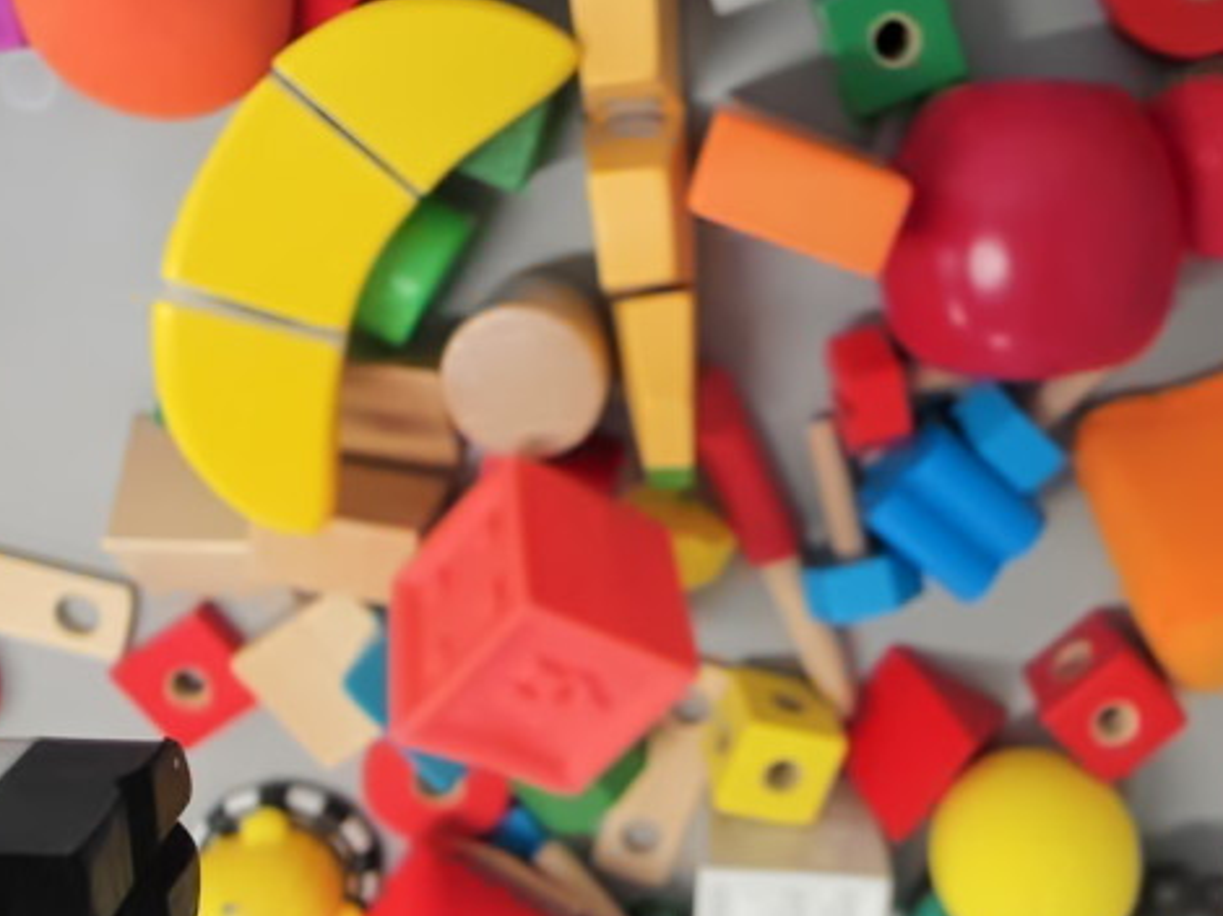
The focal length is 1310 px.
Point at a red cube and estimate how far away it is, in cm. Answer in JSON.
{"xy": [542, 649], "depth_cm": 31.4}
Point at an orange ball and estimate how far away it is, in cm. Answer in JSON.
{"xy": [149, 1], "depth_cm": 28.6}
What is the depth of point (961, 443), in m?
0.365
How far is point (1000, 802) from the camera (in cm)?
38.7
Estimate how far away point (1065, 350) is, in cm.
32.0
